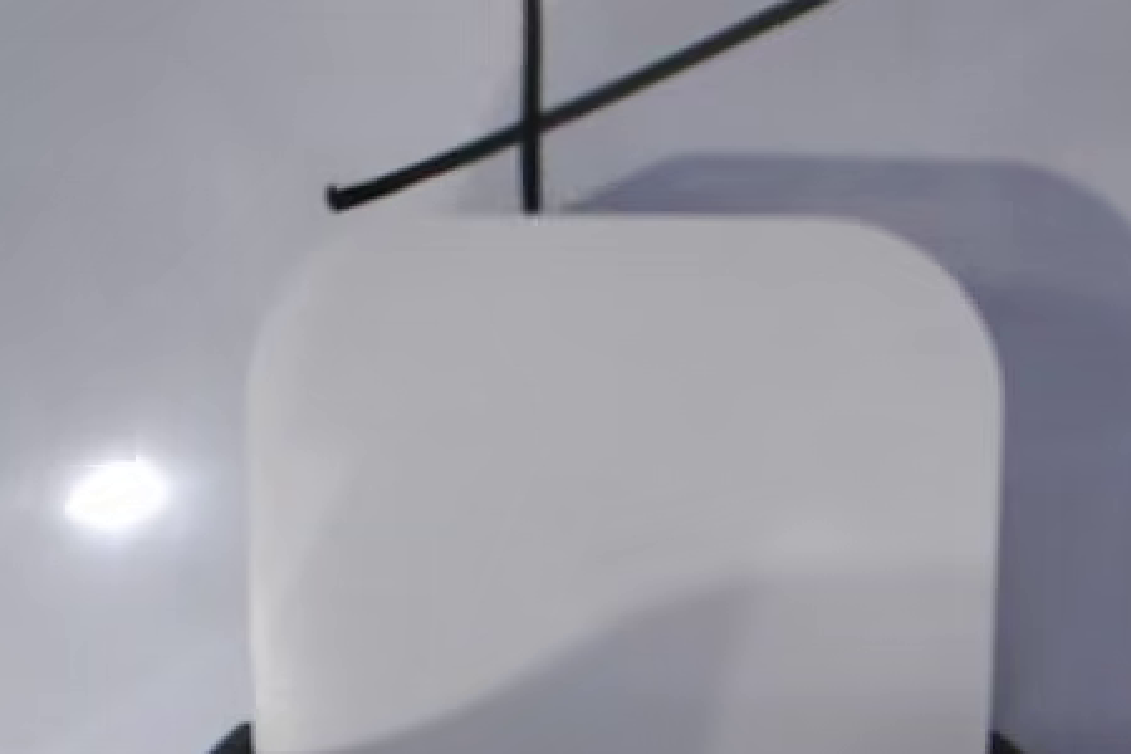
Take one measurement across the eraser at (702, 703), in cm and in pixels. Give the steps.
Real size ≈ 6.1 cm
Edge pixels: (255, 703), (988, 703)
Size in the image = 988 − 255 = 733 px
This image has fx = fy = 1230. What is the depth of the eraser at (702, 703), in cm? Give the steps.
Distance from the camera = focal length × real size / size in the image = 1230 × 6.1 / 733 = 10.2 cm
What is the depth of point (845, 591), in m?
0.100
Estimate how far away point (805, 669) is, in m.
0.101
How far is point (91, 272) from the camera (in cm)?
14.8
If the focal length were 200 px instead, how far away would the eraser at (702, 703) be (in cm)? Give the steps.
Distance from the camera = focal length × real size / size in the image = 200 × 6.1 / 733 = 1.7 cm
